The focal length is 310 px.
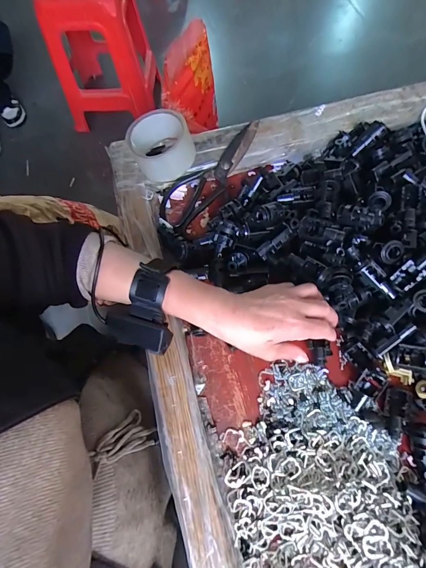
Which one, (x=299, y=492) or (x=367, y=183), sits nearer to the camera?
(x=299, y=492)

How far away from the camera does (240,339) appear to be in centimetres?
29.9

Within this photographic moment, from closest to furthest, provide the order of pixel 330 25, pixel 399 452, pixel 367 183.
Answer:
pixel 399 452
pixel 367 183
pixel 330 25

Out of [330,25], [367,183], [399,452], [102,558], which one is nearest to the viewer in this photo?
[102,558]

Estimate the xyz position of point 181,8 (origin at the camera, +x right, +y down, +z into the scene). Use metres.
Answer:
(-0.211, -1.855, 2.084)

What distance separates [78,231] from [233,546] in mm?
359

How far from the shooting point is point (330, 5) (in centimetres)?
205.0

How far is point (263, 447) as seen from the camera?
34.2cm

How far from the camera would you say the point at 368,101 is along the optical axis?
1.599 ft

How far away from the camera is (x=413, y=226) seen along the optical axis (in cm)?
36.7

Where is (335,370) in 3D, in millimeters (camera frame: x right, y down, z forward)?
(148, 104, 374)

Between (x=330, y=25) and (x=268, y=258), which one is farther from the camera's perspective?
(x=330, y=25)

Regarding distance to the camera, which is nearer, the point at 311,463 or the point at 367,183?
the point at 311,463

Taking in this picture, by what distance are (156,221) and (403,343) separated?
351 millimetres

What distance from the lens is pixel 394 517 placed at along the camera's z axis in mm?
306

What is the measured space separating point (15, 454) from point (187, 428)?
19.0 cm

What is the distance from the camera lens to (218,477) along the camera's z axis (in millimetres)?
333

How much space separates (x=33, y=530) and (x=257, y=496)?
0.225 meters

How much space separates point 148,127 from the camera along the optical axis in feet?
1.462

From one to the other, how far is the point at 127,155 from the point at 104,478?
42.3 cm

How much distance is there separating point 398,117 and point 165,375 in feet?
1.678

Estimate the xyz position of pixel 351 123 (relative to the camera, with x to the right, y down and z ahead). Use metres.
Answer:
(0.212, -0.245, 0.474)

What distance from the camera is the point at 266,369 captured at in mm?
375
